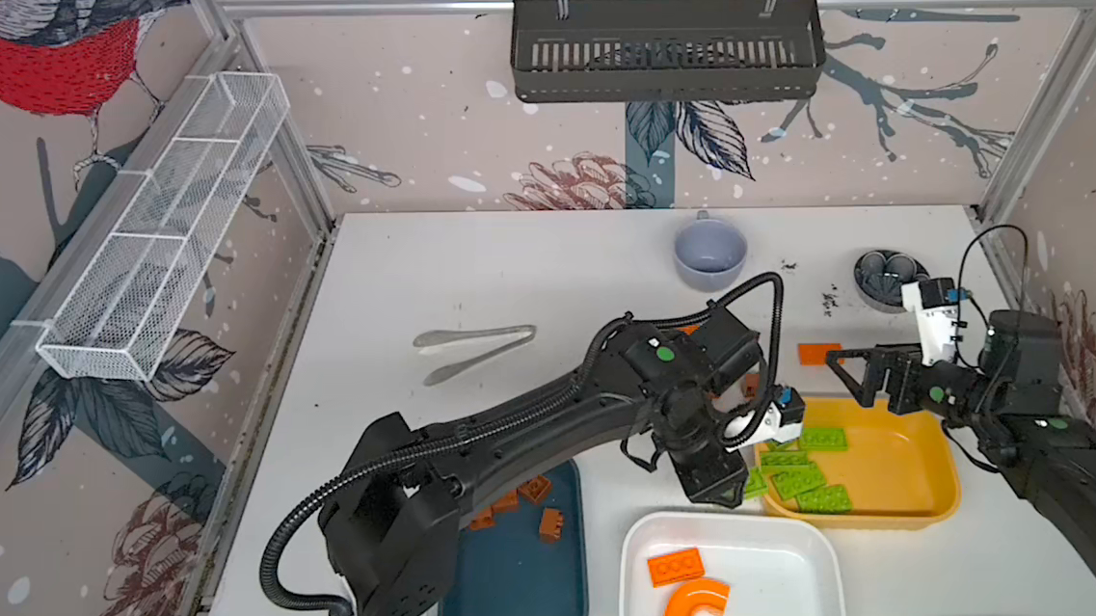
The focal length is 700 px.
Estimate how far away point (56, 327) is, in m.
0.656
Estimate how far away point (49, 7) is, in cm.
71.8
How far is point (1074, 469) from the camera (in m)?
0.567
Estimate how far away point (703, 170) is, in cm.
124.2
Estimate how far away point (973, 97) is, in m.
1.109
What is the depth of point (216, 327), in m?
0.988
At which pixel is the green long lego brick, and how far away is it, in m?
(835, 496), 0.898 m
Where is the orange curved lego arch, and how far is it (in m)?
(708, 594), 0.828 m
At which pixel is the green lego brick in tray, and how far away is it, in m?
(790, 486), 0.904 m
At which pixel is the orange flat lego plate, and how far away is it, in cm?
(683, 563), 84.4 cm
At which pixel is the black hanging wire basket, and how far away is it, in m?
(585, 51), 1.104 m
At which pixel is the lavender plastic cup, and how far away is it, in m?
(710, 253), 1.153 m
